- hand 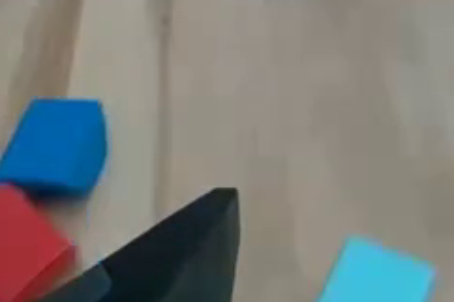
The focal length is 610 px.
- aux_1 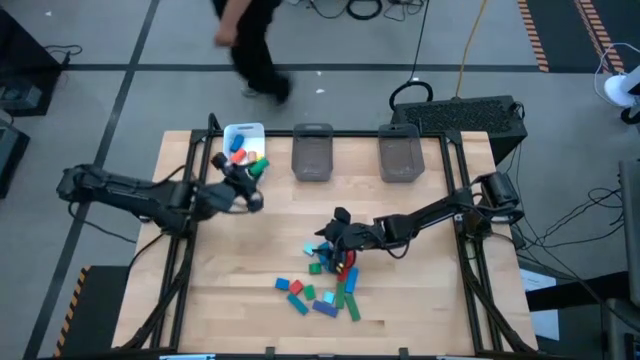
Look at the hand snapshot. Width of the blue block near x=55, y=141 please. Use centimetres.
3.6 cm.
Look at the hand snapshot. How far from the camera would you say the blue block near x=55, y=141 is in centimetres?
22.9 cm.
